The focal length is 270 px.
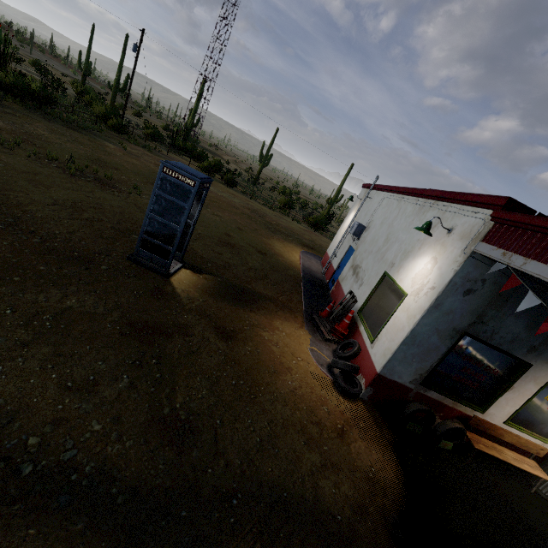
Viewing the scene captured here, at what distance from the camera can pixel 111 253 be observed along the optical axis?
7020 millimetres

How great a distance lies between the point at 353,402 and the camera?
20.5ft

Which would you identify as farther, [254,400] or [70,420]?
[254,400]

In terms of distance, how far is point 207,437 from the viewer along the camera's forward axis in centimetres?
398

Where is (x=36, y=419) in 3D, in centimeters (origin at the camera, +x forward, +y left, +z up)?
(321, 278, -171)

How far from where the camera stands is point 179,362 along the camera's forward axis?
16.3ft

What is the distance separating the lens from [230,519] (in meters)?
3.21

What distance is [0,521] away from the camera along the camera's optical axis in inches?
96.1

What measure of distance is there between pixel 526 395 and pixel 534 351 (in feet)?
3.81

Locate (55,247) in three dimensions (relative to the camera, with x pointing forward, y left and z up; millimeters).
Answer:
(6219, 4965, 612)

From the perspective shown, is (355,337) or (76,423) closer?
(76,423)

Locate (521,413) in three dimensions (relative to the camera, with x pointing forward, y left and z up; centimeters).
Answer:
(640, -577, -325)

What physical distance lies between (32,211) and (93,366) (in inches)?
216

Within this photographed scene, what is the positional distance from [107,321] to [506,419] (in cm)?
898

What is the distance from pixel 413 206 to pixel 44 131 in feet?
59.6

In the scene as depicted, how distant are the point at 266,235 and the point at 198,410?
42.6 feet

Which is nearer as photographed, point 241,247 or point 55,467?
point 55,467

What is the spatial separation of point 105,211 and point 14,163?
3.34 m

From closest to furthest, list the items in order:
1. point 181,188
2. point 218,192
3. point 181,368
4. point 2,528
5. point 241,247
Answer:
point 2,528, point 181,368, point 181,188, point 241,247, point 218,192

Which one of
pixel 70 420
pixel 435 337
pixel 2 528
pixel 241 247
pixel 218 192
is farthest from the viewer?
pixel 218 192

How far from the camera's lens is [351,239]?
1286 cm

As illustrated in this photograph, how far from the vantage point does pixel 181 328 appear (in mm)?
5789

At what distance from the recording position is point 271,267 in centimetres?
1187
